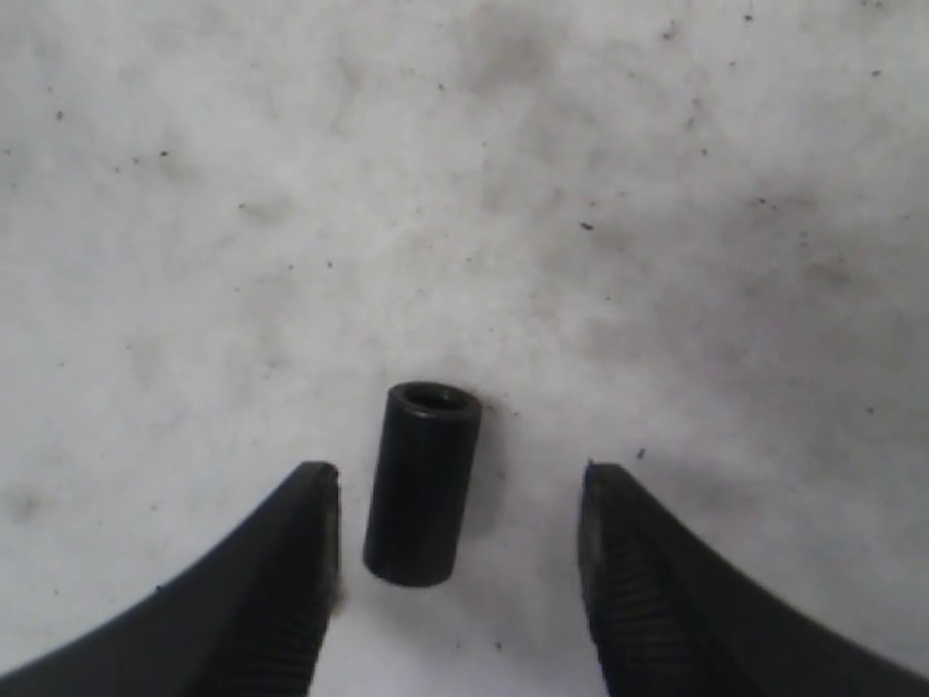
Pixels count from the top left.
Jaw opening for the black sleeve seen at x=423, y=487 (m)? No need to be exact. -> 0.02
